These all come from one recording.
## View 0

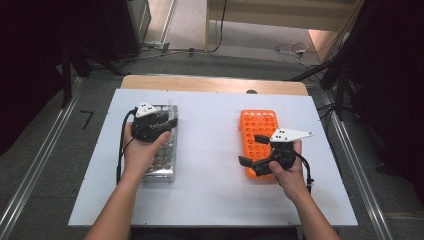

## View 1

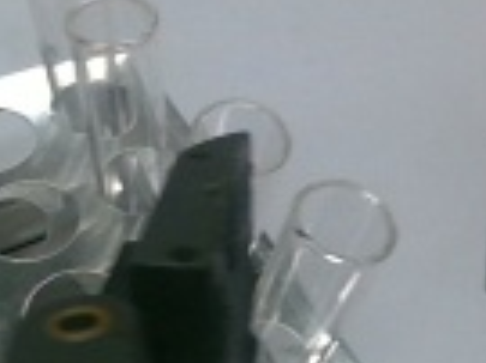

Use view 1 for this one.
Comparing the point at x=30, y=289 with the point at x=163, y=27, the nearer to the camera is the point at x=30, y=289.
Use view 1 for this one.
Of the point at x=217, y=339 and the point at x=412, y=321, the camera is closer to the point at x=217, y=339.
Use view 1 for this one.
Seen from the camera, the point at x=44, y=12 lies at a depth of 15.0 cm.
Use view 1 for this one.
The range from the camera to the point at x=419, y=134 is 28.1 cm.
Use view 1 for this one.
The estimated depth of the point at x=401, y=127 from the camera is 28.1 cm.
